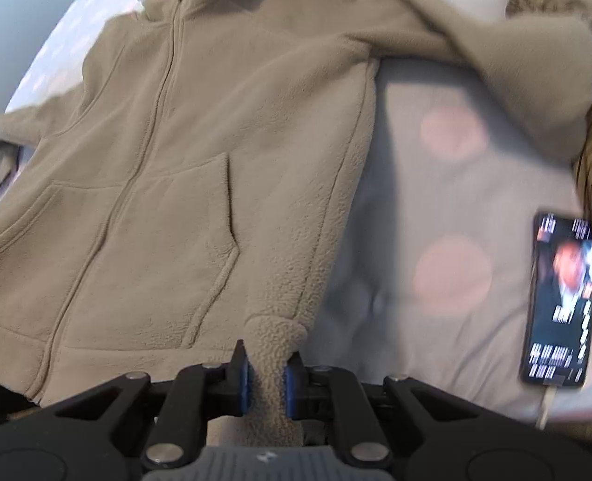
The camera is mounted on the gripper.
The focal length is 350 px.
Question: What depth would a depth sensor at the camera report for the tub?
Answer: No tub in this image.

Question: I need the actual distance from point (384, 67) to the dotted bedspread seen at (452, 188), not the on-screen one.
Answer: 16.9 cm.

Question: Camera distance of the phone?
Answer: 23.8 cm.

